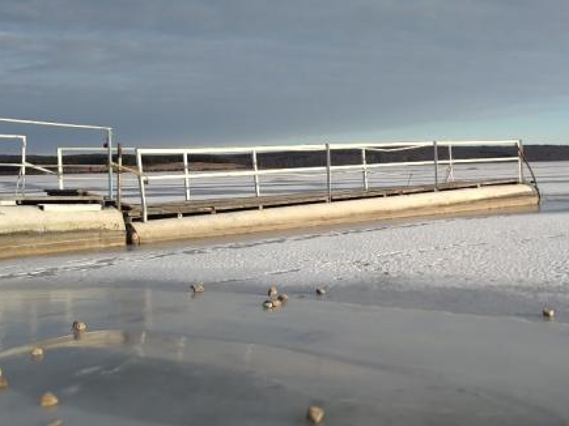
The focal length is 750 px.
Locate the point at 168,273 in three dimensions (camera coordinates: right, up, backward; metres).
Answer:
(-1.22, -0.65, -8.20)

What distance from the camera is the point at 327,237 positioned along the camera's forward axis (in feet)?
37.1

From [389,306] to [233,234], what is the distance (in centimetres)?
650

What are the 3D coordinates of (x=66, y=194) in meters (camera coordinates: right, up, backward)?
(-3.79, 0.32, -13.78)

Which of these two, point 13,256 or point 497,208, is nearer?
point 13,256

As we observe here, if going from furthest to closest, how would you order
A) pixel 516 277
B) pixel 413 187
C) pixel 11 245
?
pixel 413 187, pixel 11 245, pixel 516 277

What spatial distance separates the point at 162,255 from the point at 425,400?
675 centimetres

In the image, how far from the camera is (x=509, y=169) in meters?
54.6

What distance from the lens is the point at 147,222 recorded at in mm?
11715

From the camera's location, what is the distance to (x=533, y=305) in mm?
5671

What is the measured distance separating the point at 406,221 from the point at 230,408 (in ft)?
34.3

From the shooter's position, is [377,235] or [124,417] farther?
[377,235]

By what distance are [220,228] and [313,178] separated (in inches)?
1013

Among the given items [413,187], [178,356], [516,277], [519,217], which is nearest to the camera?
[178,356]

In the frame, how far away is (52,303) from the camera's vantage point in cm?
672

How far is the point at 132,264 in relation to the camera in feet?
29.9

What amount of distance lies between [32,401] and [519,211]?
43.5ft

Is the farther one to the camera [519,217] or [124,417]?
[519,217]

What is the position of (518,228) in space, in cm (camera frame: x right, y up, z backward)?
(366, -23, -1146)

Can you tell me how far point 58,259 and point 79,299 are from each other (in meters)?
3.51

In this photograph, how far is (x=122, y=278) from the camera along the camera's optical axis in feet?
26.3

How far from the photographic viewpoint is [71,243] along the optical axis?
1103cm

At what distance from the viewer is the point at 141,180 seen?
39.1 ft
